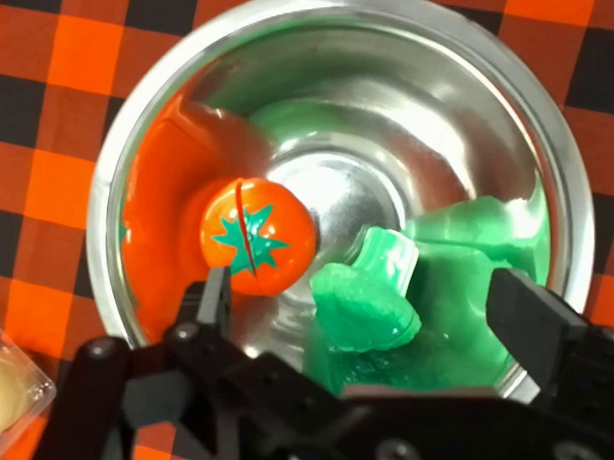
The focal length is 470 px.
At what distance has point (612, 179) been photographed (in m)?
0.253

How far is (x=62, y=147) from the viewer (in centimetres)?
27.1

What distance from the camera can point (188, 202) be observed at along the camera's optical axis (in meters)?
0.239

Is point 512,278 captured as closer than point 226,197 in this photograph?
Yes

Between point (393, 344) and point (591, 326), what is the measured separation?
9.9cm

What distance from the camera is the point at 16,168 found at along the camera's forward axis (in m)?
0.273

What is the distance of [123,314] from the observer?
19.9cm

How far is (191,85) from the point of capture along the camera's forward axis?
198mm

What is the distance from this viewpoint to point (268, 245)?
0.740 ft

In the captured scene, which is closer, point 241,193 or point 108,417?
point 108,417

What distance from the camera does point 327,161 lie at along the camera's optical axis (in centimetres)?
25.7

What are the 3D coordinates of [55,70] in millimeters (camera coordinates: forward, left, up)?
(268, 149, 95)

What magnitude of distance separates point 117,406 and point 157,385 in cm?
2.2

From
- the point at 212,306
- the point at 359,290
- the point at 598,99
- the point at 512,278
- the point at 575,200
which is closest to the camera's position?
the point at 212,306

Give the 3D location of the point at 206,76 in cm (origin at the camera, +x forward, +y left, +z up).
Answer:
(19.8, 4.3, 6.6)

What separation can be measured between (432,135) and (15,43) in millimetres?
246

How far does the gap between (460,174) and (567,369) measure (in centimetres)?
13.1
